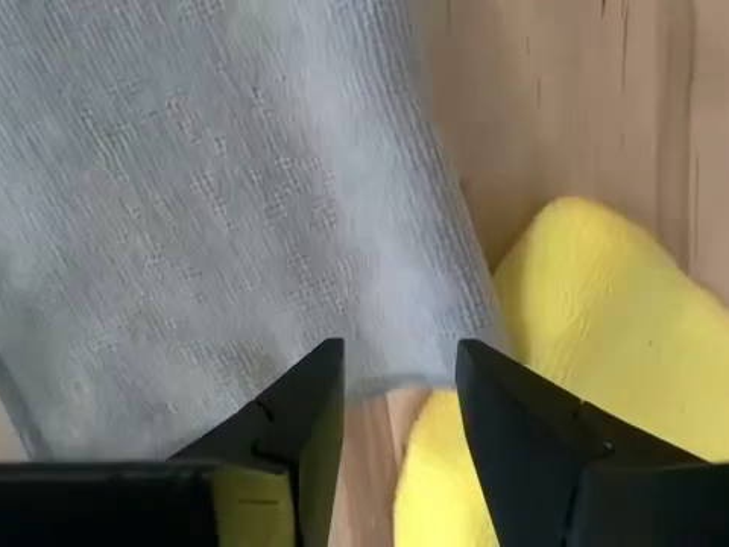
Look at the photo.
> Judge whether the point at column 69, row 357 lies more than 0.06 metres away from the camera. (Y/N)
Y
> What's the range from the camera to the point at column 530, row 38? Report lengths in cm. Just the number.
13.3
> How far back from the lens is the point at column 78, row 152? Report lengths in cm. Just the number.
13.7
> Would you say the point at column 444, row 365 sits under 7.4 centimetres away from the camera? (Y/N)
N
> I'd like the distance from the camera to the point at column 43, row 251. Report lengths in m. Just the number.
0.144
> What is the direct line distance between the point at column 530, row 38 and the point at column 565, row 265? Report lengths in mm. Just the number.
63
